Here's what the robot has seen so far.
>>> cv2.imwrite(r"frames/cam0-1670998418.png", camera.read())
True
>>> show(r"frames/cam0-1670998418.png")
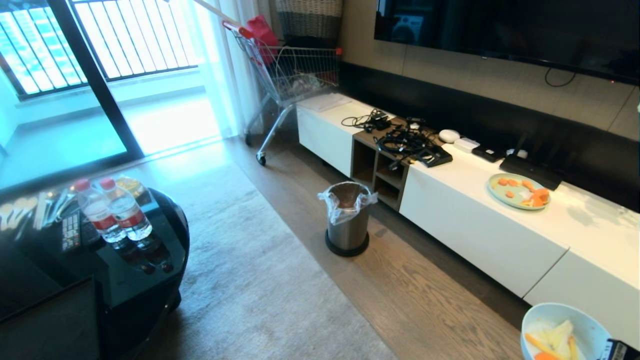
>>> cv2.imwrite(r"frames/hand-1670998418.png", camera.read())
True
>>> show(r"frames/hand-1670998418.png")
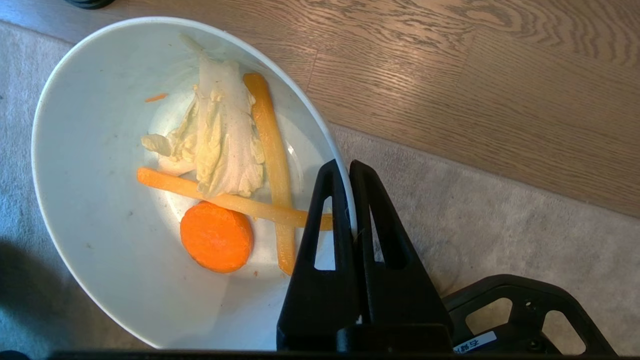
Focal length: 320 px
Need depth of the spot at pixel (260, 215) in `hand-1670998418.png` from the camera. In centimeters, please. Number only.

13.6

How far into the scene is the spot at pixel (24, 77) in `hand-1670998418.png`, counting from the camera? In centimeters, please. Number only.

83.3

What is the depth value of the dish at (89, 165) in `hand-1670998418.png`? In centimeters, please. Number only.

13.1

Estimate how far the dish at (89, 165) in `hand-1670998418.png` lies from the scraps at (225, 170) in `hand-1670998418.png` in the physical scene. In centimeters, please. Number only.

5.5

